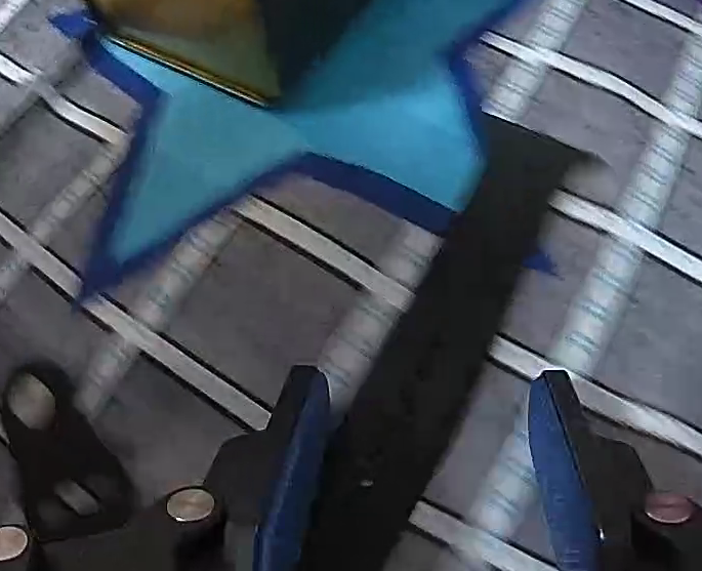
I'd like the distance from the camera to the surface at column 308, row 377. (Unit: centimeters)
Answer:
12 centimeters.
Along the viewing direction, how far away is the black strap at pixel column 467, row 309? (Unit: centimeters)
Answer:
13 centimeters.
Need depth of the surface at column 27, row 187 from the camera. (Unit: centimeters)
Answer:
16 centimeters.
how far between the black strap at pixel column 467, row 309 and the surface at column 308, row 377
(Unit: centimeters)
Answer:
4 centimeters.
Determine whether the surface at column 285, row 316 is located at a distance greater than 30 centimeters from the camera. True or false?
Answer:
False.
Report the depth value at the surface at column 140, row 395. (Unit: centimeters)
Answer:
13 centimeters.
